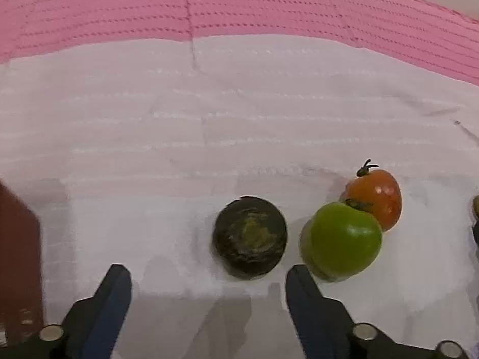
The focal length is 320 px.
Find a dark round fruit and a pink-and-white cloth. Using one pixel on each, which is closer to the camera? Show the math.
Dark round fruit: at (250, 235), depth: about 13.6 cm
Pink-and-white cloth: at (130, 99), depth: about 19.1 cm
Compare the depths: 13.6 < 19.1
Answer: dark round fruit
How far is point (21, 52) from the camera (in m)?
0.21
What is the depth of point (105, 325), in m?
0.09
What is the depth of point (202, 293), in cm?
14.3
